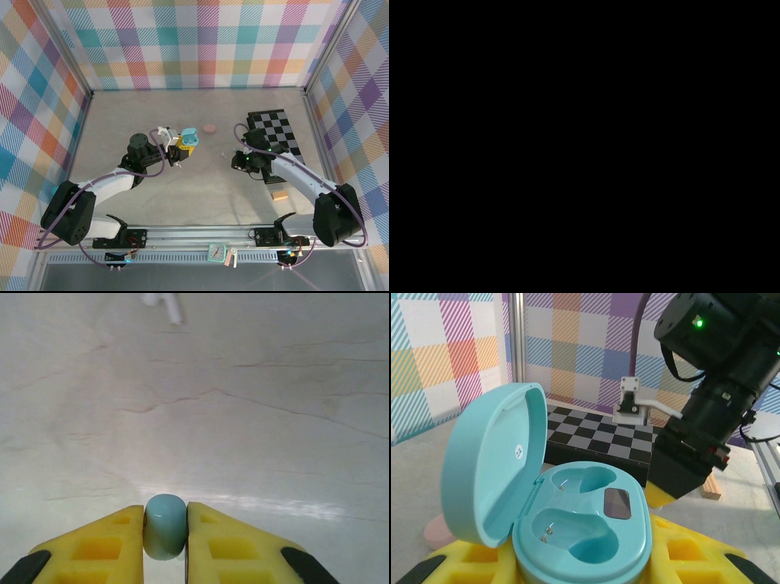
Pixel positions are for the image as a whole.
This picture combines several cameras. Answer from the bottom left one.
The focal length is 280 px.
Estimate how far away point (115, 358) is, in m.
0.189
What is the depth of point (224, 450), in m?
0.167
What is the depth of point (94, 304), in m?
0.188
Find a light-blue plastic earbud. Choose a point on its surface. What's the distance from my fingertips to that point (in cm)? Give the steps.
Where the fingertips would meet: at (164, 519), depth ≈ 9.3 cm
Light-blue plastic earbud: at (165, 527), depth ≈ 8.2 cm
Forward = object depth − fingertip depth = 8.2 − 9.3 = -1.1 cm
Right of the fingertips ≈ 0.0 cm
Down from the fingertips ≈ -0.2 cm
Straight-line distance = √(forward² + right² + down²) = √((-1.1)² + 0.0² + (-0.2)²) = 1.1 cm
